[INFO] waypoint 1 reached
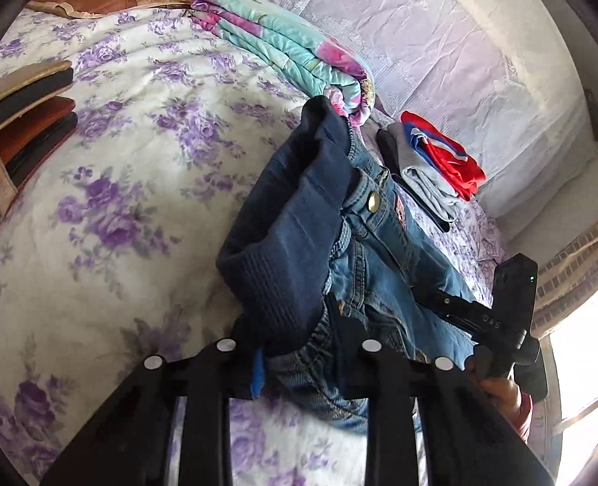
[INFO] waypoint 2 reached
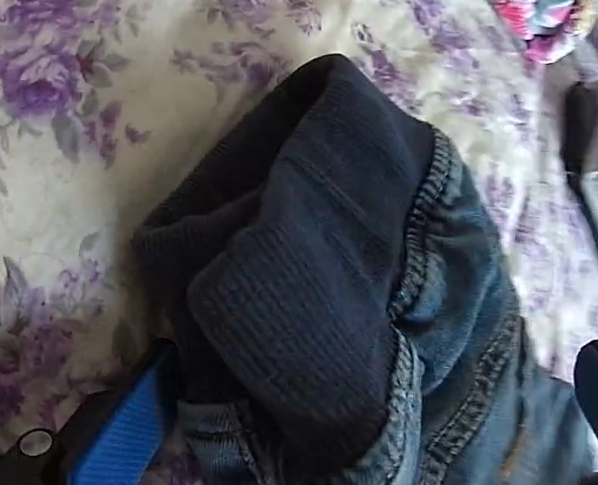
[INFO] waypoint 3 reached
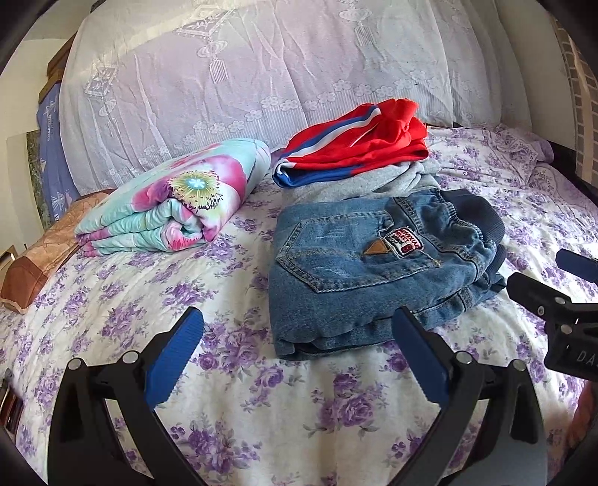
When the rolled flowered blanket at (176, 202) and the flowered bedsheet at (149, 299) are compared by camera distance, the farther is the rolled flowered blanket.
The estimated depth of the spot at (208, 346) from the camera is 18 cm.
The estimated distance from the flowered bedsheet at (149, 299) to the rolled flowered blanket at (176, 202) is 15 cm.
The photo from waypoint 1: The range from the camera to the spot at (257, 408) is 8 cm.
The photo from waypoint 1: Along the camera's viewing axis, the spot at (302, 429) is 9 cm out.
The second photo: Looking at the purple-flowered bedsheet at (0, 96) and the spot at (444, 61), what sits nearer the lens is the purple-flowered bedsheet at (0, 96).
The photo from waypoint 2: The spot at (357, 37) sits 19 cm from the camera.
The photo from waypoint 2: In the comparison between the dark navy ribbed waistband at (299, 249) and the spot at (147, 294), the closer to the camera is the dark navy ribbed waistband at (299, 249).
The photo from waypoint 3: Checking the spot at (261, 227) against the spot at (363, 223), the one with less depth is the spot at (363, 223).
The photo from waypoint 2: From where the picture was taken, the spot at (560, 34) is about 36 cm away.
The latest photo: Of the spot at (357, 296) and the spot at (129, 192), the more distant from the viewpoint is the spot at (129, 192).
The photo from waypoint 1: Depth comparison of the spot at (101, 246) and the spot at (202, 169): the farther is the spot at (202, 169).
